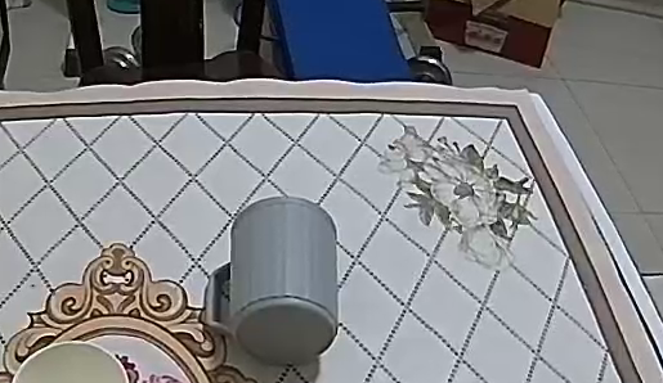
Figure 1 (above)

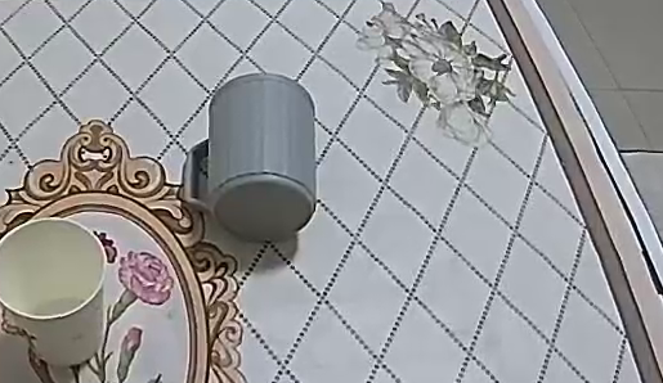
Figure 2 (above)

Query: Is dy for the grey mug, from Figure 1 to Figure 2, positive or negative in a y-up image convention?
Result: positive
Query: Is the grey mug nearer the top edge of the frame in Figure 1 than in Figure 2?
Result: no
